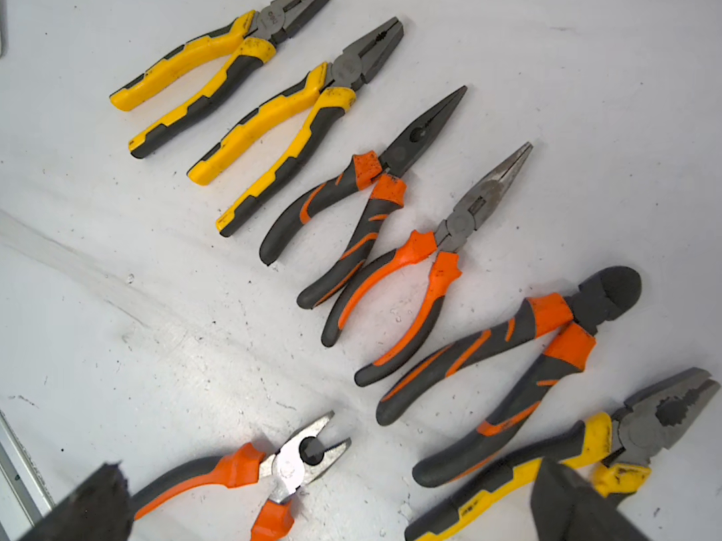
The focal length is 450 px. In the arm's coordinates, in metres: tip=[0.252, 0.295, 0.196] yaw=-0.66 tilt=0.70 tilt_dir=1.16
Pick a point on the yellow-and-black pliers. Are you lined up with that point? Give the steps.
Yellow-and-black pliers: at (247, 41)
Where the gripper would land, going straight down: (395, 395)
Gap right in the image: about -0.099 m
Gap up in the image: about 0.219 m
Image right, in the arm's axes = (cos(yaw), sin(yaw)) = (cos(-0.66), sin(-0.66)) = (0.790, -0.613)
Image up, in the arm's axes = (-sin(yaw), cos(yaw)) = (0.613, 0.790)
Move = gap right * image right + gap up * image up = -0.099 * (0.790, -0.613) + 0.219 * (0.613, 0.790) = (0.056, 0.234) m
Target = tip + move = (0.252, 0.295) + (0.056, 0.234) = (0.308, 0.529) m
Length of the move = sqrt(0.056^2 + 0.234^2) = 0.241 m
Lined up (within 0.02 m)? 0.241 >= 0.02, so no
